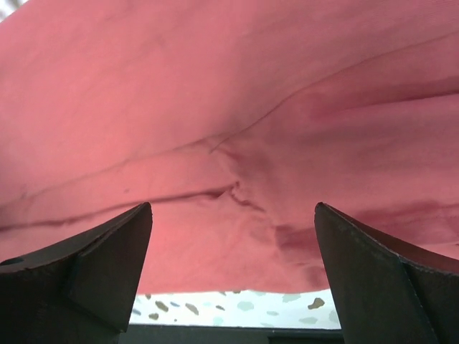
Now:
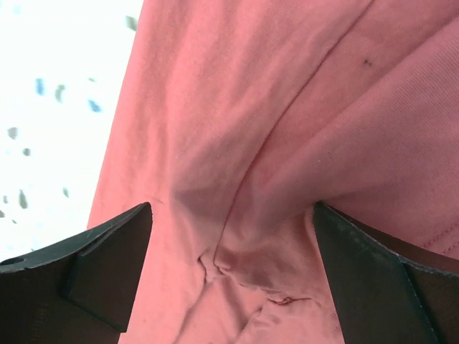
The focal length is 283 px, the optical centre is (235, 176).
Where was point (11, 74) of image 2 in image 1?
out of view
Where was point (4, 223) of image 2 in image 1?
out of view
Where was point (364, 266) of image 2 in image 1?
on the gripper
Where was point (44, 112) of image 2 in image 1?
out of view
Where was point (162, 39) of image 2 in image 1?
out of view
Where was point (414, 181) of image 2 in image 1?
out of view
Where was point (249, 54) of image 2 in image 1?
out of view
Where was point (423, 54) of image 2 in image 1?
out of view
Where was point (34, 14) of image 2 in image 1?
out of view
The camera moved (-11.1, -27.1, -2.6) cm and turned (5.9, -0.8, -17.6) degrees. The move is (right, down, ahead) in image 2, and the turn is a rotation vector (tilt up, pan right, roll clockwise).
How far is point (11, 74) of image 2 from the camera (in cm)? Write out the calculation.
Same point in image 1: out of view, so can't triangulate
Estimated depth ≈ 21.9 cm
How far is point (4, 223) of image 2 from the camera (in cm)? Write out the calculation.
Same point in image 1: out of view, so can't triangulate
Estimated depth ≈ 30.6 cm
